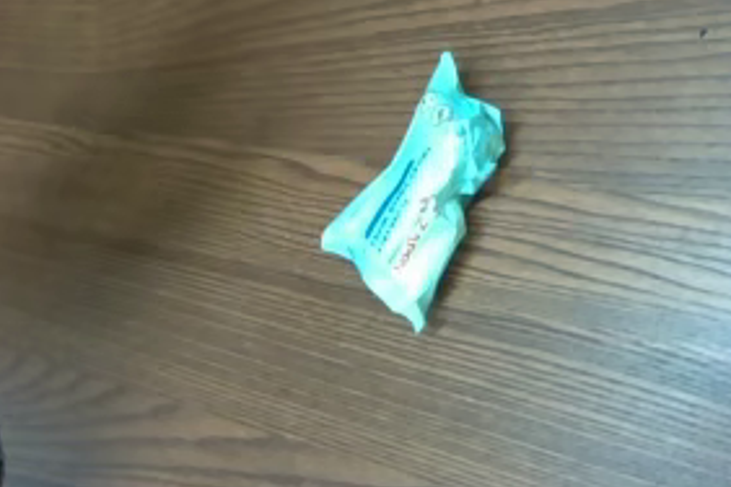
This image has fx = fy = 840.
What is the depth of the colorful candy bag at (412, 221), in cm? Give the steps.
Physical span: about 11.4 cm
Edge pixels: (369, 286), (489, 108)
Span in the image = sqrt((489 - 369)^2 + (286 - 108)^2) = 215 px
Depth = focal length * physical span / span in the image = 840 * 11.4 / 215 = 44.5 cm
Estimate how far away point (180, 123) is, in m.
0.572
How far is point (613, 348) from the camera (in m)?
0.411
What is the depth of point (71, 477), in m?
0.538
